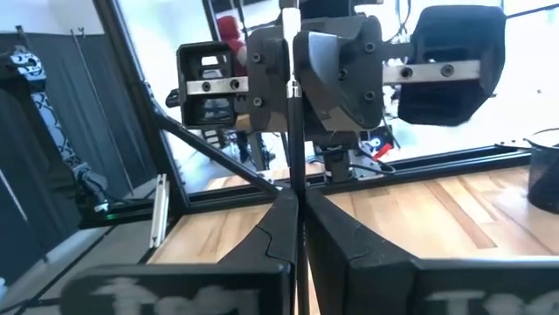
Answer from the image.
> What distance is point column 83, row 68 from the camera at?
288.0 centimeters.
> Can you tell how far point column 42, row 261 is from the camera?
Point column 42, row 261 sits about 230.4 centimeters away.
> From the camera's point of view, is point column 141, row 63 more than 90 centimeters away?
No
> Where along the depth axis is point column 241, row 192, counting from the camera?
Its depth is about 65.8 centimeters.
